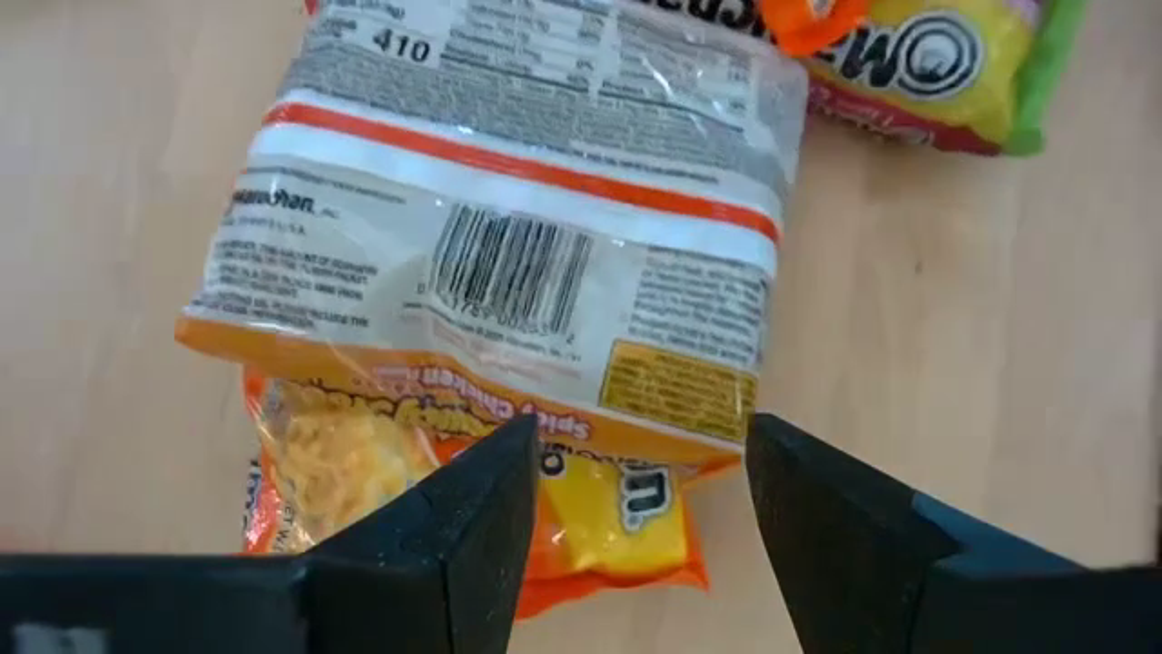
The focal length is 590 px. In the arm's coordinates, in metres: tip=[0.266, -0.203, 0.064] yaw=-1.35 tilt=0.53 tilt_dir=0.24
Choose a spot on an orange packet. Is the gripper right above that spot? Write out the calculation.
Orange packet: pixel (609, 516)
Going straight down, the gripper lands at: (634, 436)
Gap right in the image ≈ -0.004 m
Gap up in the image ≈ -0.025 m
Image right, in the arm's axes = (cos(yaw), sin(yaw)) = (cos(-1.35), sin(-1.35)) = (0.219, -0.976)
Image up, in the arm's axes = (-sin(yaw), cos(yaw)) = (0.976, 0.219)
Move = gap right * image right + gap up * image up = -0.004 * (0.219, -0.976) + (-0.025) * (0.976, 0.219) = (-0.025, -0.002) m
Target = tip + move = (0.266, -0.203) + (-0.025, -0.002) = (0.241, -0.205) m
Length of the move = sqrt((-0.025)^2 + (-0.002)^2) = 0.025 m
Lined up (within 0.02 m)? 0.025 >= 0.02, so no
